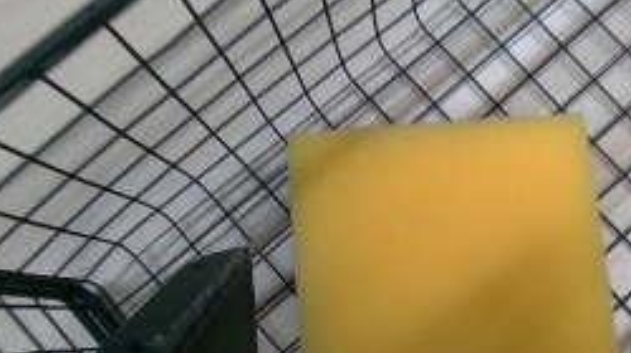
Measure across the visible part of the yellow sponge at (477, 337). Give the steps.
Actual size ≈ 6.5 cm
Endpoints: (303, 348), (611, 329)
Apparent size = √((611 - 303)² + (348 - 329)²) = 309 px
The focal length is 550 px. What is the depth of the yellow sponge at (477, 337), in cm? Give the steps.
Distance from the camera = focal length · actual size / apparent size = 550 · 6.5 / 309 = 11.6 cm
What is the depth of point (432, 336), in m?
0.11
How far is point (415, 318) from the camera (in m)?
0.12
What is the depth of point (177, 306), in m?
0.07
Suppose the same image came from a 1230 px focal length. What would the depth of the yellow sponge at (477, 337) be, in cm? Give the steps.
Distance from the camera = focal length · actual size / apparent size = 1230 · 6.5 / 309 = 25.9 cm
